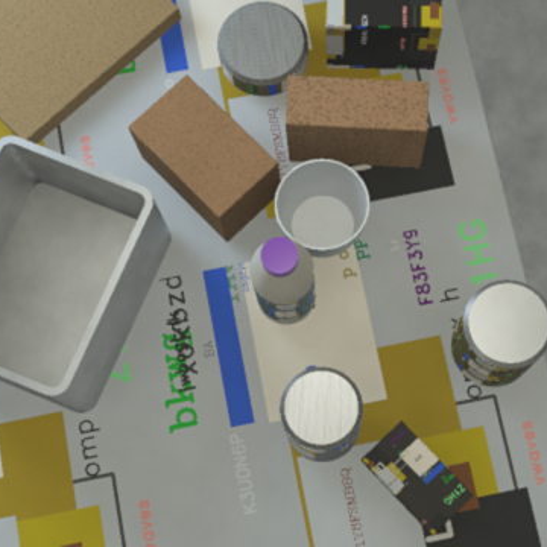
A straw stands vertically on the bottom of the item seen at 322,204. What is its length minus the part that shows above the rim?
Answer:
about 66mm
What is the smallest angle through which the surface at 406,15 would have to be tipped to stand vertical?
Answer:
about 90 degrees
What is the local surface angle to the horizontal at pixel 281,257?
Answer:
about 0 degrees
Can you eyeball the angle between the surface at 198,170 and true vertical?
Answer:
about 90 degrees
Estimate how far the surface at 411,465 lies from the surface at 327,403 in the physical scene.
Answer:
about 128mm
